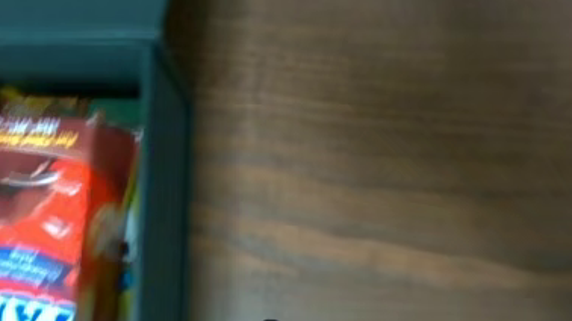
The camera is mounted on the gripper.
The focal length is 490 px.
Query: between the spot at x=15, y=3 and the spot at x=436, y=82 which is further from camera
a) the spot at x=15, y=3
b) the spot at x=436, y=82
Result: b
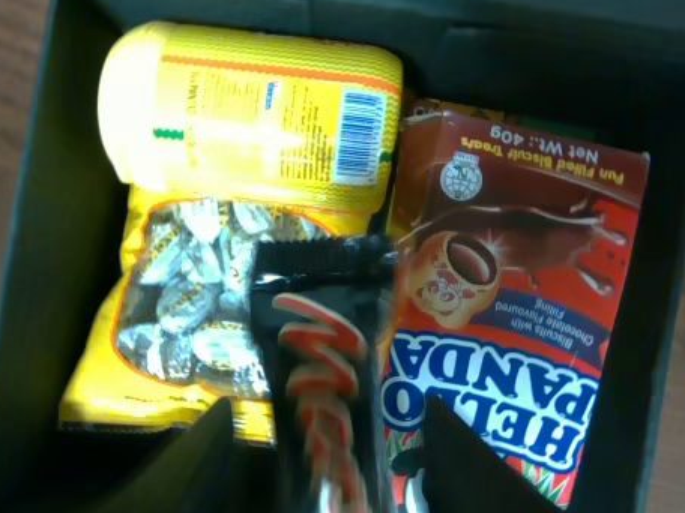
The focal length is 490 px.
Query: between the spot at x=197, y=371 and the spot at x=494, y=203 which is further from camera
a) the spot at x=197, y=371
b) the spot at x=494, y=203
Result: a
